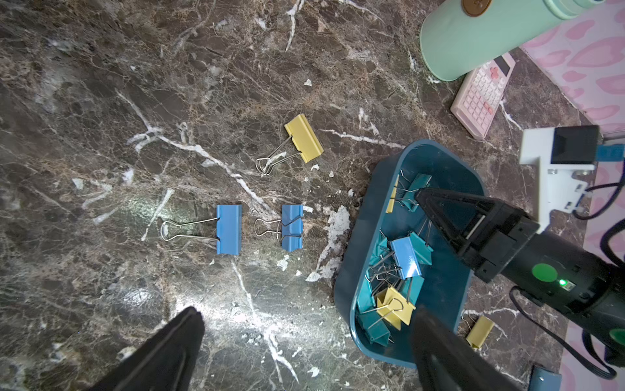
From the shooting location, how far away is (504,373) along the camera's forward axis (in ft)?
1.37

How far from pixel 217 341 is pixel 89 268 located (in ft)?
0.47

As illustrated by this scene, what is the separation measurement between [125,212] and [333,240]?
233mm

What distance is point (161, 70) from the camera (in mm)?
227

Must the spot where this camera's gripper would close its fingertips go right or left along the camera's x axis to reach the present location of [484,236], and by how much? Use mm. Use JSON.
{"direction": "right", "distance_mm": 179}

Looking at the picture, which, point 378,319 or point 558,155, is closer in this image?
point 558,155

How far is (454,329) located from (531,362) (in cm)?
36.0

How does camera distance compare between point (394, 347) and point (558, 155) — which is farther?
point (394, 347)

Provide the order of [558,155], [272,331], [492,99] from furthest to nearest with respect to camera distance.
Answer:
[492,99], [272,331], [558,155]

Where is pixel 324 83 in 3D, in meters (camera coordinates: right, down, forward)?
(0.026, -0.138, 0.289)

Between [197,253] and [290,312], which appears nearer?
[197,253]

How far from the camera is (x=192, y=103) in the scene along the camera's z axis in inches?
9.31

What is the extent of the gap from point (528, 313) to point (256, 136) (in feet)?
2.02

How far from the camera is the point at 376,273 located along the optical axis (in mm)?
294

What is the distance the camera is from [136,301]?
0.722 ft

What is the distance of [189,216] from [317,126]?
18.2 centimetres

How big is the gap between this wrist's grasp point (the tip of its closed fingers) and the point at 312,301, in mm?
204

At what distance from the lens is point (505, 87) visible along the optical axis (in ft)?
1.37

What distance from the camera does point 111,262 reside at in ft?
0.70

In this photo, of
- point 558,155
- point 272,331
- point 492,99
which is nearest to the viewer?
point 558,155

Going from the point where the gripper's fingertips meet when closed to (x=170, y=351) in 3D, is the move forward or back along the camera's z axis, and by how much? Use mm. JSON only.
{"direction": "back", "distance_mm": 24}

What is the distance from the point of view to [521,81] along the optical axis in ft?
1.42

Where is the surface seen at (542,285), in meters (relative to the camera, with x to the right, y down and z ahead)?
(0.214, 0.076, 0.196)

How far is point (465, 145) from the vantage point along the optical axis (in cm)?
38.0

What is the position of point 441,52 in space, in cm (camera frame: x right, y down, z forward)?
(20.2, -19.8, 32.4)

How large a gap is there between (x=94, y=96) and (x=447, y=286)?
0.46 m

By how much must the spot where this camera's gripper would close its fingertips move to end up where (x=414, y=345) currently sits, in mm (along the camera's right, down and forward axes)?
(48, 12, 1)
